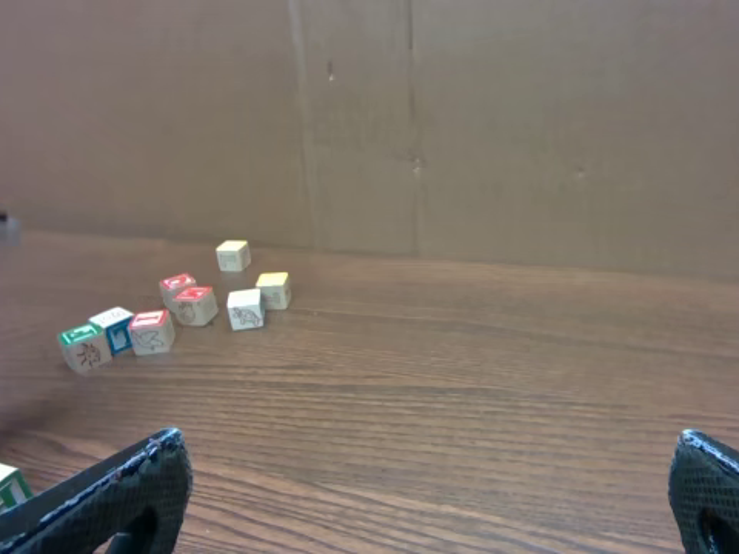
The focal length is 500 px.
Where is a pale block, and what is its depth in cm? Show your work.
Position in the image: (151, 328)
Opposite edges: (149, 313), (155, 352)
Apparent span = √((155 - 149)² + (352 - 313)²) = 39 px
Real span ≈ 3.7 cm
Distance from the camera = focal length × real span / apparent span = 500 × 3.7 / 39 = 47.4 cm
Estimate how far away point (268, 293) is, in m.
0.525
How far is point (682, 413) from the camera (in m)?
0.374
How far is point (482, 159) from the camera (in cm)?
58.3
